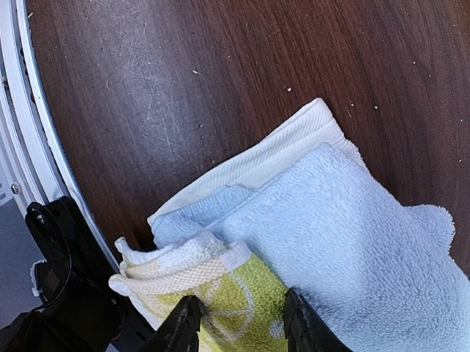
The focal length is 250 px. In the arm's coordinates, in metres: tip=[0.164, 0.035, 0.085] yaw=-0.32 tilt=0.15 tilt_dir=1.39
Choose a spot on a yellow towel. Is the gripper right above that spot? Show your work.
Yellow towel: pixel (240, 293)
Spot straight below the gripper: (242, 307)
Error right in the image ≈ -0.001 m
Error up in the image ≈ 0.009 m
Image right, in the arm's axes = (cos(yaw), sin(yaw)) = (cos(-0.32), sin(-0.32)) = (0.949, -0.315)
Image up, in the arm's axes = (-sin(yaw), cos(yaw)) = (0.315, 0.949)
Move = error right × image right + error up × image up = -0.001 × (0.949, -0.315) + 0.009 × (0.315, 0.949) = (0.002, 0.009) m
New position = tip + move = (0.164, 0.035) + (0.002, 0.009) = (0.166, 0.044) m
Distance to move = √(0.002² + 0.009²) = 0.009 m
Lined up (within 0.02 m)? 0.009 < 0.02, so yes
